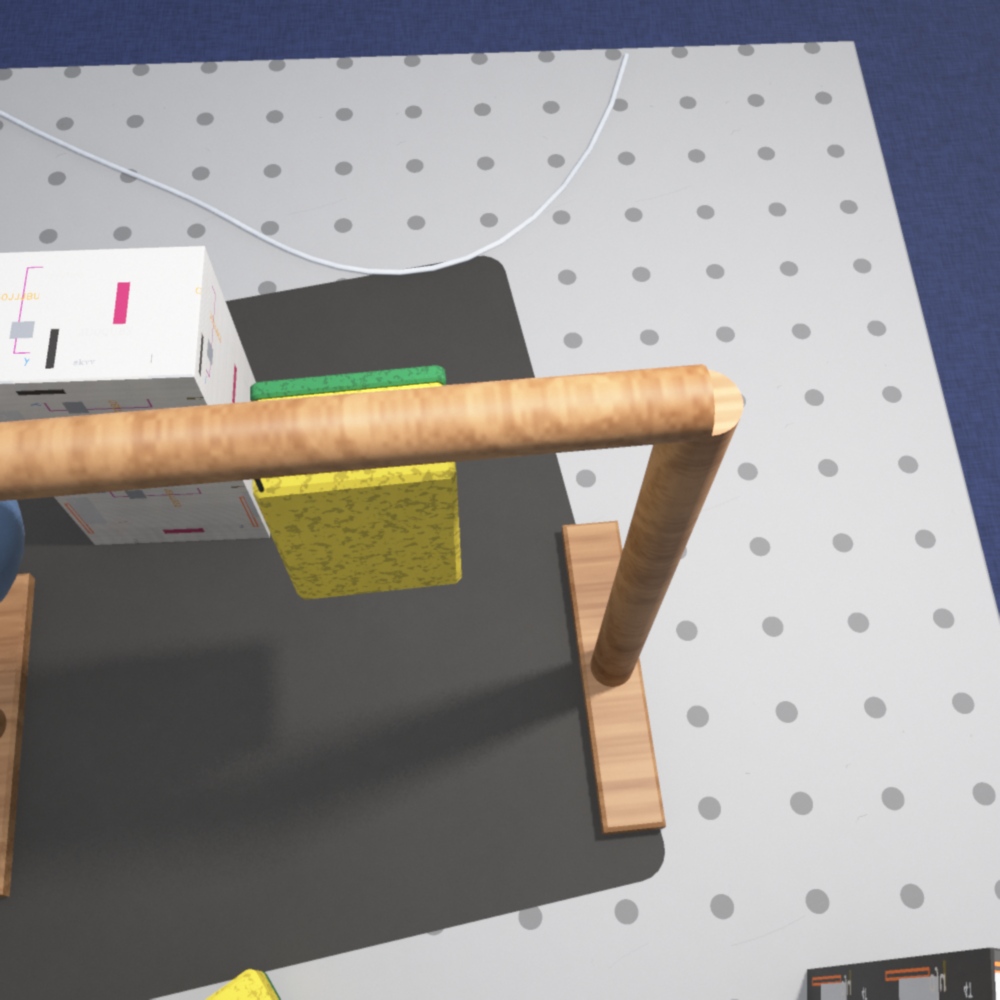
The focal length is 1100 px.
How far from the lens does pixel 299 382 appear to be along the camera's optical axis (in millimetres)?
351

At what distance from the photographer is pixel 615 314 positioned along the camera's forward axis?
2.165 feet

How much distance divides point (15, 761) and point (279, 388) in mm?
300

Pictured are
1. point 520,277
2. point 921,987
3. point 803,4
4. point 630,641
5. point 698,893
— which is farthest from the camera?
point 803,4

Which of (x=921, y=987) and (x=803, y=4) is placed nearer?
(x=921, y=987)

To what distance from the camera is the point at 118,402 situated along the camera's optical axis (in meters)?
0.460

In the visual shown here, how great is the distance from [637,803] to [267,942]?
0.185 metres

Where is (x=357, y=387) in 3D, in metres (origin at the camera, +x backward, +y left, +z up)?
(-0.352, 0.045, 0.036)

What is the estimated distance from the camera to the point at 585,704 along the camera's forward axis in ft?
1.824

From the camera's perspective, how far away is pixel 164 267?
1.527ft

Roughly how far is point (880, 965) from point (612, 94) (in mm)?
548

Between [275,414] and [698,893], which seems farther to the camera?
[698,893]

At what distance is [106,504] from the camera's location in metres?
0.549

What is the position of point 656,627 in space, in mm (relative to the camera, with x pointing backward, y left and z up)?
(-578, -82, -67)

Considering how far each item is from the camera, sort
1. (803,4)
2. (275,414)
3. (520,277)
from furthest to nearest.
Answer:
1. (803,4)
2. (520,277)
3. (275,414)

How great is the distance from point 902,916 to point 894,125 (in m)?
1.438

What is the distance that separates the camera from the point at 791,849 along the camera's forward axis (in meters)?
0.532

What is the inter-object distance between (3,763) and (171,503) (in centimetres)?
14.8

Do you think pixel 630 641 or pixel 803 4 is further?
pixel 803 4

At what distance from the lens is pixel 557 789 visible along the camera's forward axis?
543 mm

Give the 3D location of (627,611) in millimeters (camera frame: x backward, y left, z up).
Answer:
(-451, -52, -46)

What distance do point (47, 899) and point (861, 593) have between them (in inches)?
17.09

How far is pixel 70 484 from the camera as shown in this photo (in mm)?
299
